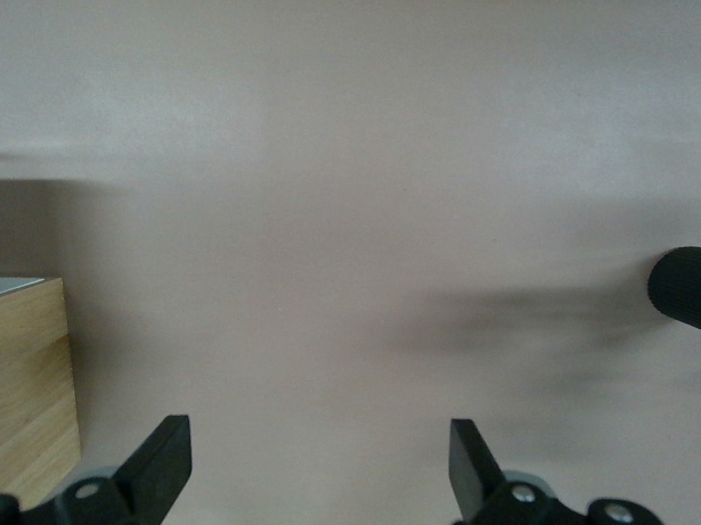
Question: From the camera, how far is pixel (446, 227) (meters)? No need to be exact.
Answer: It's roughly 0.55 m from the lens.

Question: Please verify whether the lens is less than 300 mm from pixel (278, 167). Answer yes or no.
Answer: no

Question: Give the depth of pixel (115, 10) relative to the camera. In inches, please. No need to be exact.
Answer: Estimated at 20 in.

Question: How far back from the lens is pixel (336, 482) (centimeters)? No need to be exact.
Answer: Maybe 61 cm.

